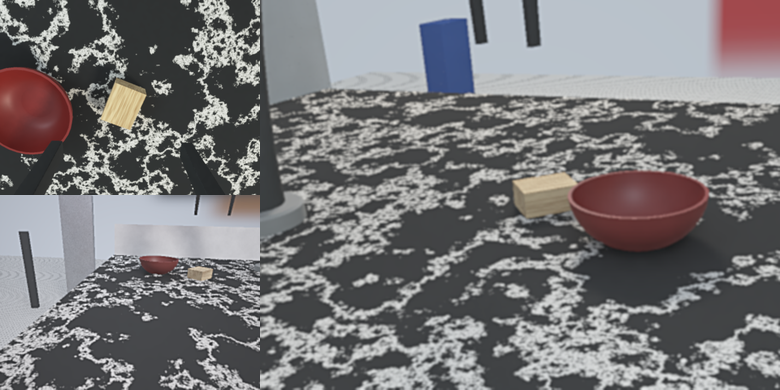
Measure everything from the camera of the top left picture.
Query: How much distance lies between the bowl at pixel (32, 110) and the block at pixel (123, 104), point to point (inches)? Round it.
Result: The distance is about 6 in.
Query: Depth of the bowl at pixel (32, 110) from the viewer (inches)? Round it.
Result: 12 in from the camera.
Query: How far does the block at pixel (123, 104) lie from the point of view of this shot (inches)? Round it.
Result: I'd say 11 in.
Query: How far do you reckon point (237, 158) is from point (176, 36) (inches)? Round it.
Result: Approximately 9 in.
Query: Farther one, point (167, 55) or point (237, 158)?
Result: Point (237, 158) is deeper.
